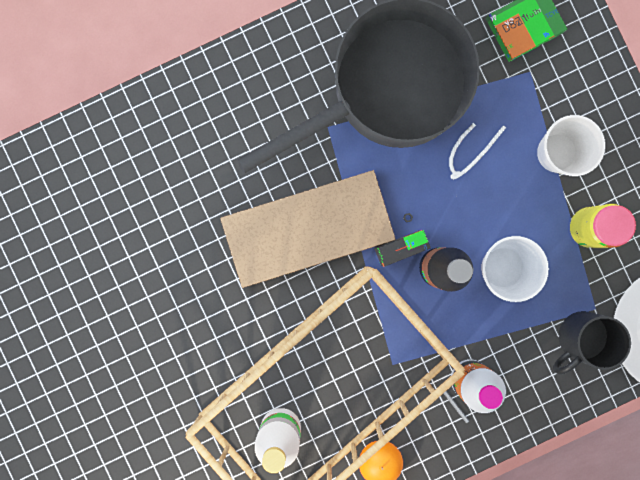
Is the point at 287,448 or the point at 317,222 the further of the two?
the point at 317,222

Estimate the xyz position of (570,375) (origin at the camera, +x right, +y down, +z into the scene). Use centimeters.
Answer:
(37.3, 20.2, 150.8)

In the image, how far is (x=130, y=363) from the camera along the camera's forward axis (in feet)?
4.951

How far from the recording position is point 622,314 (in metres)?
1.492

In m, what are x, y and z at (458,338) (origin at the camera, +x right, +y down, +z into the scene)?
(0.206, 0.147, 1.509)

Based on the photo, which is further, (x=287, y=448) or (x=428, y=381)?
(x=428, y=381)

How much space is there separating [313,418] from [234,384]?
12.8 cm

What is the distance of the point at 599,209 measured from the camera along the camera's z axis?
139.1 cm

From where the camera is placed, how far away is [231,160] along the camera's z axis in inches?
59.49

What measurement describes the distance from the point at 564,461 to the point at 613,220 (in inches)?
34.21

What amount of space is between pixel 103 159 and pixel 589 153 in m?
0.712

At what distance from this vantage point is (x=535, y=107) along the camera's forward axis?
4.957ft

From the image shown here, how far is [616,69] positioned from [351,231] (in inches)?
18.36

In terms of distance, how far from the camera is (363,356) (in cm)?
150.9

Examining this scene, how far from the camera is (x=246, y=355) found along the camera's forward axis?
4.950 feet

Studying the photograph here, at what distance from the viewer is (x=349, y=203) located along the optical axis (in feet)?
4.842

